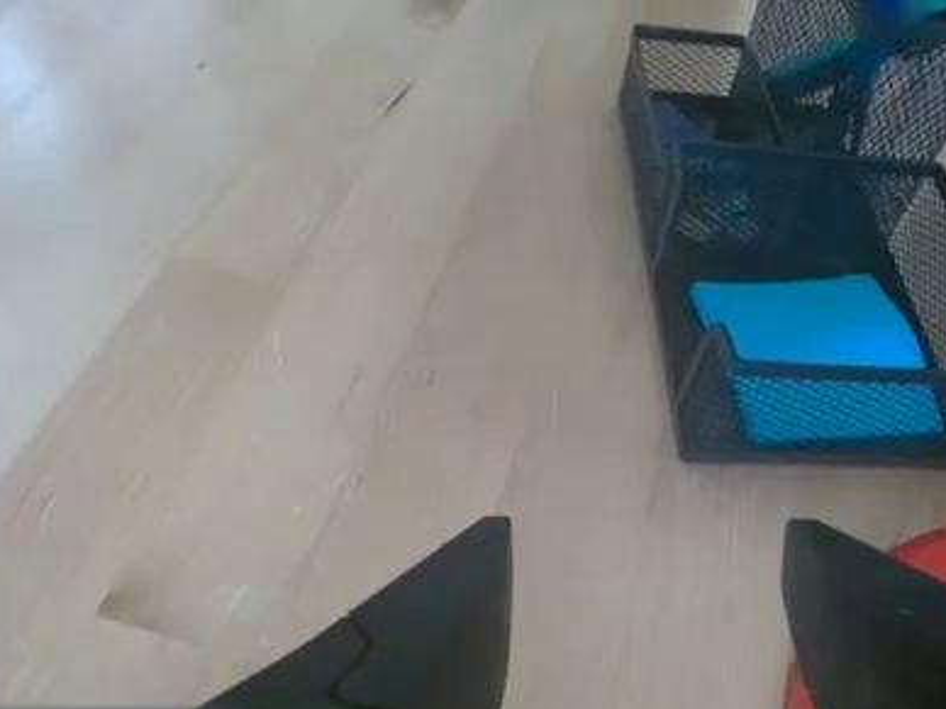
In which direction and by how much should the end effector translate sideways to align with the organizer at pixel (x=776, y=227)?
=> Right: 7.9cm
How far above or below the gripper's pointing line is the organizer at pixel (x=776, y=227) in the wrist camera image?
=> Up: 2.1cm
